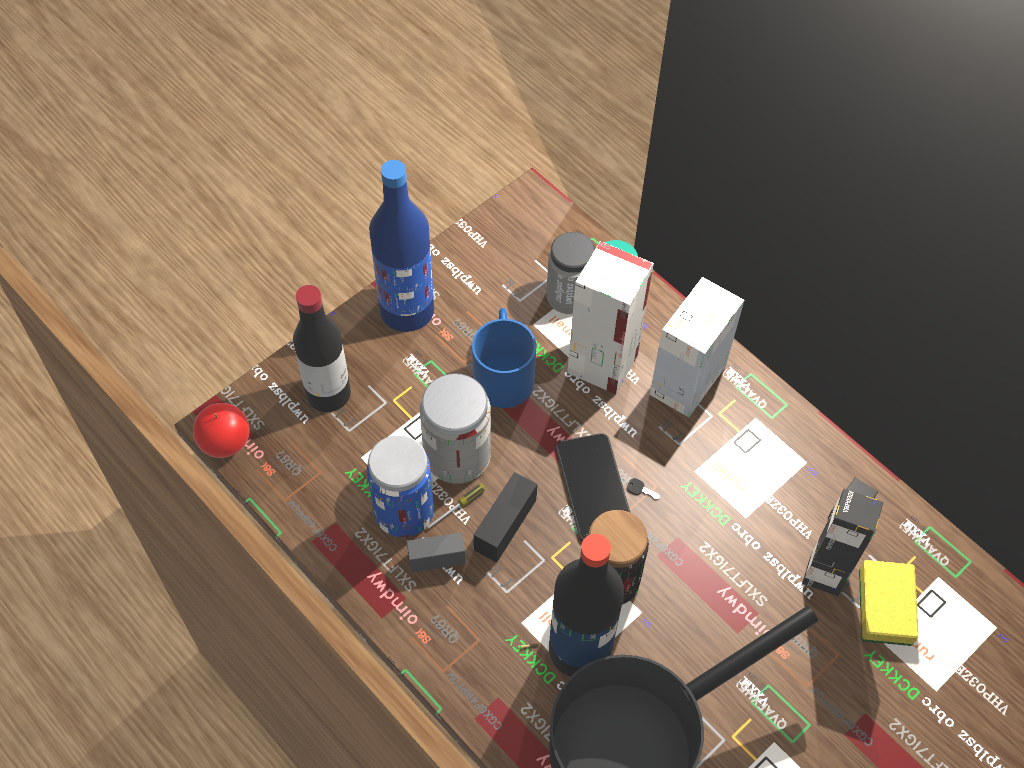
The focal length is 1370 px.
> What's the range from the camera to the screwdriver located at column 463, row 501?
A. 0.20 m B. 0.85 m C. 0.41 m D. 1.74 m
D. 1.74 m
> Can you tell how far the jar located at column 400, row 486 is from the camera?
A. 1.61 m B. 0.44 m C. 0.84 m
A. 1.61 m
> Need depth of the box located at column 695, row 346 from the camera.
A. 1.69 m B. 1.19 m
A. 1.69 m
